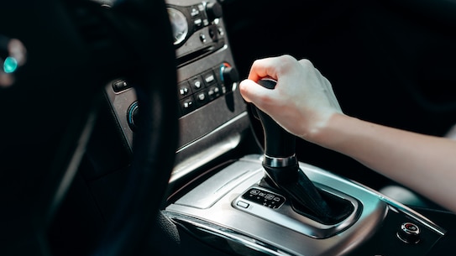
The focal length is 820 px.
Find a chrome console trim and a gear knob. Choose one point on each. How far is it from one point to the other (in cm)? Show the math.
Chrome console trim: at (283, 223), depth ≈ 91.8 cm
Gear knob: at (275, 132), depth ≈ 90.7 cm
Offset in the image plane ≈ 10.3 cm
Depth offset = 91.8 − 90.7 = 1.1 cm
Straight-line distance = √(offset in the image plane² + depth offset²) = √(10.3² + 1.1²) = 10.4 cm
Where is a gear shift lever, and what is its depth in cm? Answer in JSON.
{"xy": [293, 174], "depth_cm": 93.3}
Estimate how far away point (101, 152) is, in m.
0.89
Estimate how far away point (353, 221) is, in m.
0.92
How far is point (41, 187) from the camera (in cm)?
70.1
